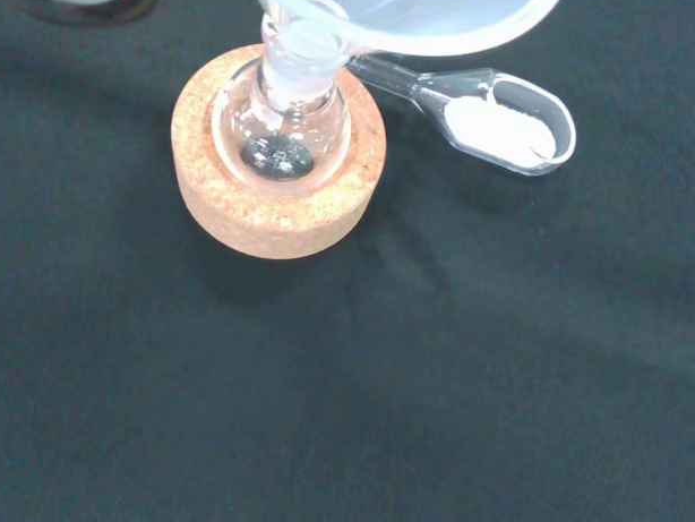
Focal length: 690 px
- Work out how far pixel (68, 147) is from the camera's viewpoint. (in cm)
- 26.7cm.
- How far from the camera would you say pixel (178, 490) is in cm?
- 23.1cm.
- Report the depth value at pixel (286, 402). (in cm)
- 24.7cm.
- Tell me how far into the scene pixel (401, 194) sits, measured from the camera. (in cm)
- 28.6cm.
